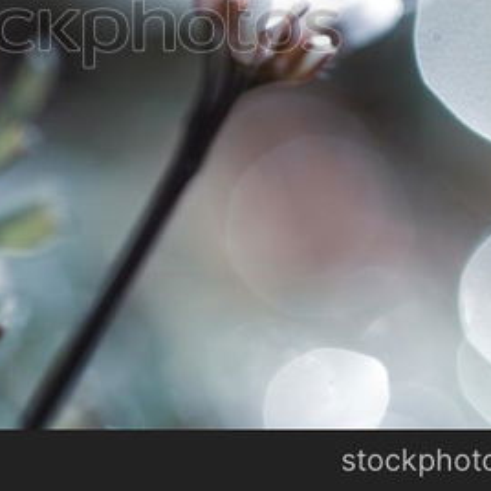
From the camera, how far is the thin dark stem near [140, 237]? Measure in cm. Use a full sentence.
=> Measured from the camera, the thin dark stem near [140, 237] is 7.8 centimetres away.
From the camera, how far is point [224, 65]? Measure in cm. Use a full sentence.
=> Measured from the camera, point [224, 65] is 7.9 centimetres away.
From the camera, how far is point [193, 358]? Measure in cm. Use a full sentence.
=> Measured from the camera, point [193, 358] is 11.3 centimetres away.
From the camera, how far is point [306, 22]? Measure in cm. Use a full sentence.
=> Measured from the camera, point [306, 22] is 8.0 centimetres away.
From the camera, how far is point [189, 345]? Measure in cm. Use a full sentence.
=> Measured from the camera, point [189, 345] is 11.5 centimetres away.
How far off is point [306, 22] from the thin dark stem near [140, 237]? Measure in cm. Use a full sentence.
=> The segment joining the thin dark stem near [140, 237] and point [306, 22] has a length of 1.1 centimetres.
